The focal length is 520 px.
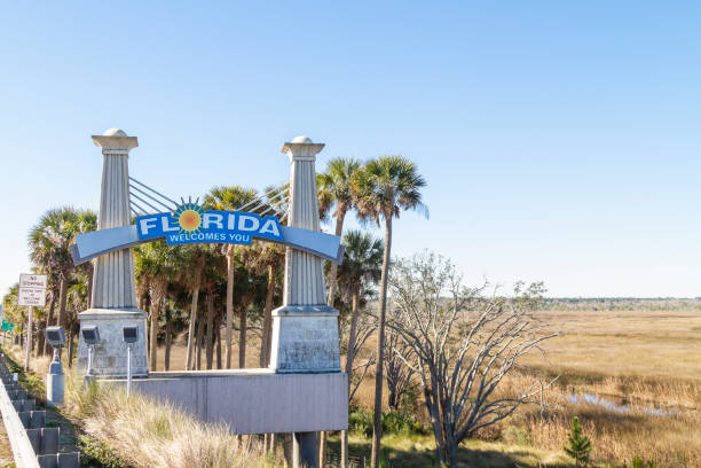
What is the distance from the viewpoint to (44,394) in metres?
14.0

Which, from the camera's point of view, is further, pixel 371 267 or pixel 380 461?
pixel 371 267

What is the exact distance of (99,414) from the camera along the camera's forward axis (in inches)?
399

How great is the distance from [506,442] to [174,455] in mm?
24043

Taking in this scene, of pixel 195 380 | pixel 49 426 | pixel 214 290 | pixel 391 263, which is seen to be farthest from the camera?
pixel 214 290

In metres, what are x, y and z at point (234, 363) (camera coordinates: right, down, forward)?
(-13.63, 15.11, 60.69)

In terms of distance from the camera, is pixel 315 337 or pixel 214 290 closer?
pixel 315 337

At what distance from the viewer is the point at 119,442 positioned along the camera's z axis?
25.4ft

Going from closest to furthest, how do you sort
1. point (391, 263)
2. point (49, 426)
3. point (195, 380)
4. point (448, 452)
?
1. point (49, 426)
2. point (195, 380)
3. point (448, 452)
4. point (391, 263)

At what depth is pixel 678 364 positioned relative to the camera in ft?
152

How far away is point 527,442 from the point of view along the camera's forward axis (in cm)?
2620

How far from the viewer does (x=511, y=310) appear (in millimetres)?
24031

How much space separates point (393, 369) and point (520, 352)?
38.6 ft

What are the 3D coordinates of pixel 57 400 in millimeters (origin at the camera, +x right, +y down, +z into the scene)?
(-6863, 3908, 12141)

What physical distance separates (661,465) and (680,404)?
13.9 m

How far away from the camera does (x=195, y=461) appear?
652cm

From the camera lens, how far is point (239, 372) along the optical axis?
17.5 meters

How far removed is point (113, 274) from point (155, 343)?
13125mm

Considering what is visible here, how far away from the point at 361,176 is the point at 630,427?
19.7 metres

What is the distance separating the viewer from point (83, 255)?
1595cm

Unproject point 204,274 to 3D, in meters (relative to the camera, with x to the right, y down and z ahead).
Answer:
(-8.37, 2.33, 29.66)

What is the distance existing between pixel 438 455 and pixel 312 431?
9969mm

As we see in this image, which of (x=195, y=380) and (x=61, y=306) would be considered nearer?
(x=195, y=380)
